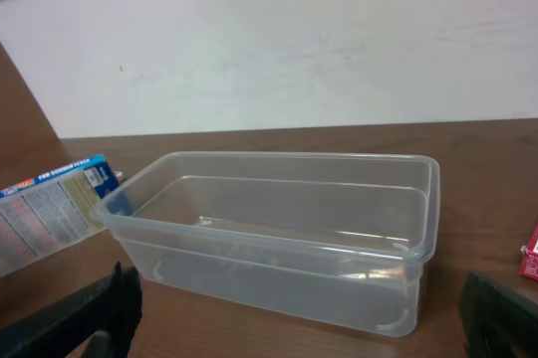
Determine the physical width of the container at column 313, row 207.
15.6 centimeters
